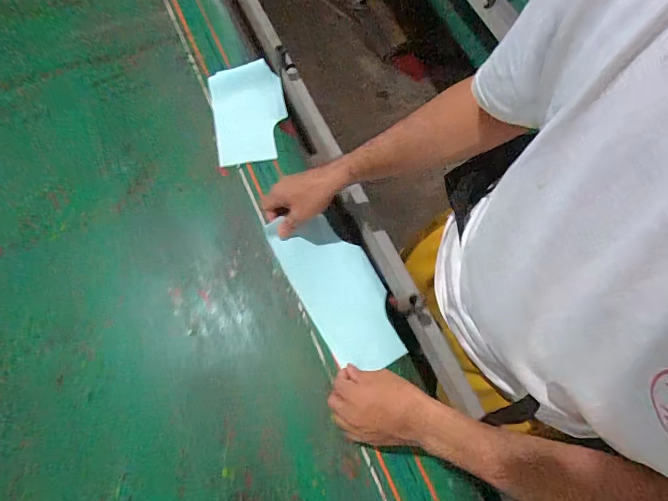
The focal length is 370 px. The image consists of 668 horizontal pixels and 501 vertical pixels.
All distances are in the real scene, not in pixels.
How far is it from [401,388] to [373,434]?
0.213 feet

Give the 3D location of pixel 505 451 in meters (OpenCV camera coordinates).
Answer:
(0.181, 0.212, 0.389)

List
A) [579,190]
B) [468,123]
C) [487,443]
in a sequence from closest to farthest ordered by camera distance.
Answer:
[579,190] → [487,443] → [468,123]

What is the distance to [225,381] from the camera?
55.8 cm

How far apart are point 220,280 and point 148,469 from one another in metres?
0.277

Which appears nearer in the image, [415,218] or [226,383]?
[226,383]

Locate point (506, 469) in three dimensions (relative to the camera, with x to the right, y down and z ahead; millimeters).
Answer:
(178, 227, 382)

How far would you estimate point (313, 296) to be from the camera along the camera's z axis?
0.590 m

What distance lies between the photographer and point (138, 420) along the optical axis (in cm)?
53.3

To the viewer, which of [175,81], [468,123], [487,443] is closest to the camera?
[487,443]

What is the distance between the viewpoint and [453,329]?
571 millimetres

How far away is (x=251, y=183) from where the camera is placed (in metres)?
0.650

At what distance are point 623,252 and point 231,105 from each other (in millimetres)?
706

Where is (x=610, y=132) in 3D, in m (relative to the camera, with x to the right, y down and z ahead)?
(0.159, -0.068, 0.211)

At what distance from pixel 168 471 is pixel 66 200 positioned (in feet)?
1.487

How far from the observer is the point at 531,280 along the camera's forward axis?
12.56 inches

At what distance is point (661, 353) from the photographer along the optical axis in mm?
226

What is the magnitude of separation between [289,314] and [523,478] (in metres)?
0.361

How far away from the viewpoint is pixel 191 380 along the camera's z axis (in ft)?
1.816

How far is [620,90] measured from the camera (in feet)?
0.661

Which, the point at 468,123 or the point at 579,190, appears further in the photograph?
the point at 468,123

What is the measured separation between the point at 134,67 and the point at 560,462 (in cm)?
89.5
